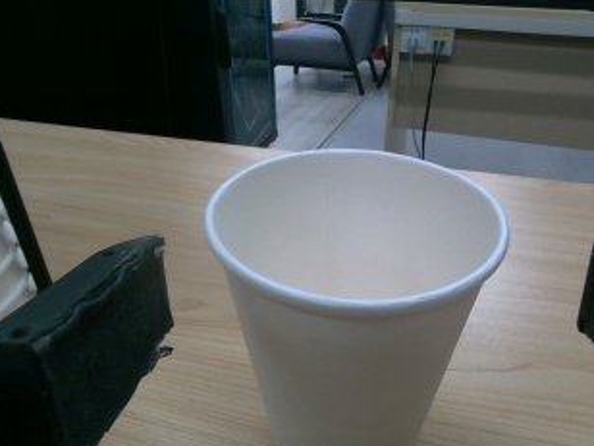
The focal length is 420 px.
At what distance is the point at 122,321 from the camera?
75 millimetres

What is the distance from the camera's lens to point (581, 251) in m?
0.282

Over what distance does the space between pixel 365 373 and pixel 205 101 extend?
4.908 ft

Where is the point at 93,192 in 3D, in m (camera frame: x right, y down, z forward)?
(-0.177, -0.027, 0.386)

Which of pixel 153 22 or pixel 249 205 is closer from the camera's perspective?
pixel 249 205

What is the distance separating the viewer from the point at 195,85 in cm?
146.0

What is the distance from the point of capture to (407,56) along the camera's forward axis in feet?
4.553

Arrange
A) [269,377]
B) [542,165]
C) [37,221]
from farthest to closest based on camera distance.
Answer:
[542,165] → [37,221] → [269,377]

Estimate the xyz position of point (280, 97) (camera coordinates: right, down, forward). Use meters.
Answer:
(-0.113, -0.930, 3.137)

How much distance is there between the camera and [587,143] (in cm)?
132.3

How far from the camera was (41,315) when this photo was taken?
2.51 inches

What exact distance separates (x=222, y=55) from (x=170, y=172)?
116.5cm

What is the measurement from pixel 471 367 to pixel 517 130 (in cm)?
141.2

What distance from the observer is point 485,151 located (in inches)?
85.93

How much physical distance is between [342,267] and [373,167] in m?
0.045

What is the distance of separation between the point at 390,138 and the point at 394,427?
151.9cm

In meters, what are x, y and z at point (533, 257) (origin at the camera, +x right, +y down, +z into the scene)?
(0.167, 0.024, 0.280)

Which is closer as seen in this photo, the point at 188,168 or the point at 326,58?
the point at 188,168

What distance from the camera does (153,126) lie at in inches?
58.64

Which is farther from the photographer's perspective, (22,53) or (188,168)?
(22,53)

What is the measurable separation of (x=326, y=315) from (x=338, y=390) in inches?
1.22

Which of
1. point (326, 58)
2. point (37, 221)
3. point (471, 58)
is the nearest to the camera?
point (37, 221)

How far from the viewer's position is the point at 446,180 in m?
0.142
